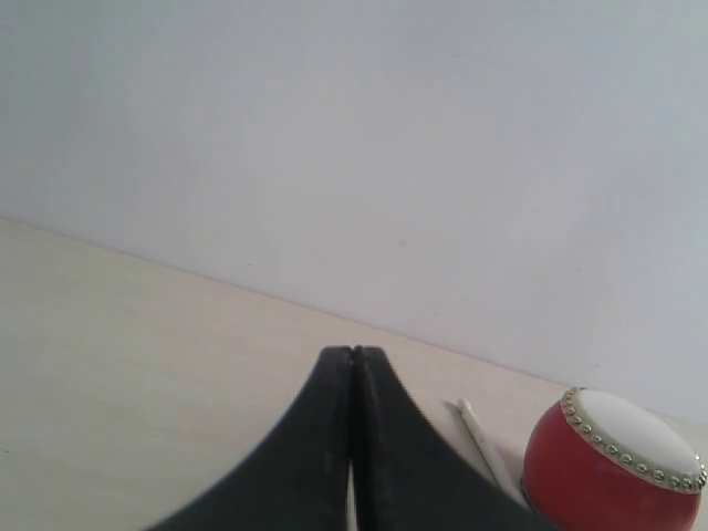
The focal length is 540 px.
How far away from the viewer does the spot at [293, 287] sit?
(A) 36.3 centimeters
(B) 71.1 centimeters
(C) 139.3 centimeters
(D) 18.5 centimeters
B
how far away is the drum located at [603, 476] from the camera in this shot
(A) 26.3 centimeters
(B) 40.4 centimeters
B
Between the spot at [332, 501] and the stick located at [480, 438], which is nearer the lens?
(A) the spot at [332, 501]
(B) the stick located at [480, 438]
A
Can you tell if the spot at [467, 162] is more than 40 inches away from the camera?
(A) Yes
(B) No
B
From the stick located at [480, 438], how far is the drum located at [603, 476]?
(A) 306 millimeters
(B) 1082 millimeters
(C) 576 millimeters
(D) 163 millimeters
D
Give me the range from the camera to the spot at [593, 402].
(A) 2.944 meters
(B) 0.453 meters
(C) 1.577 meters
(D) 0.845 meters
B
